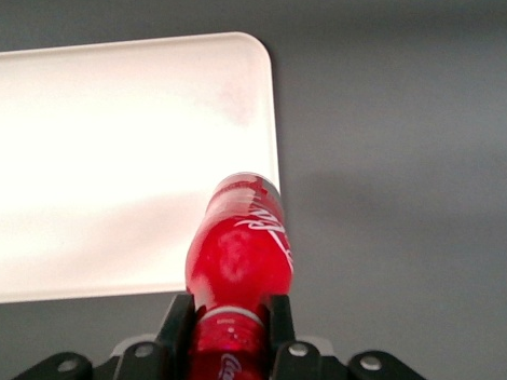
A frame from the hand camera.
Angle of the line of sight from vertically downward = 12 deg
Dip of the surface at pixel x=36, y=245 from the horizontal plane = 0 deg
